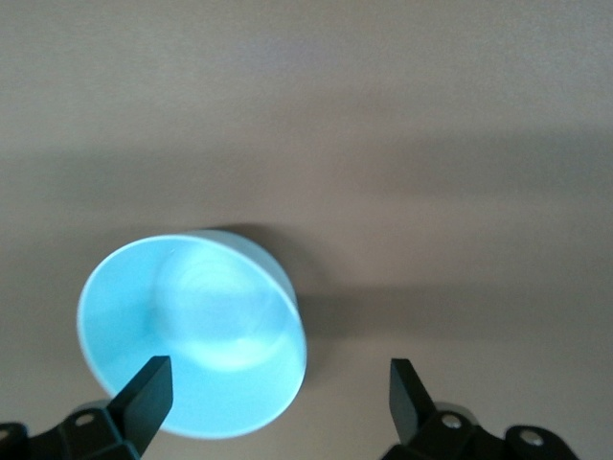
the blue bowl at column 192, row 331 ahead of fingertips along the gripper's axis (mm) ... 68
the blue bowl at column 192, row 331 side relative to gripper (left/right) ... left
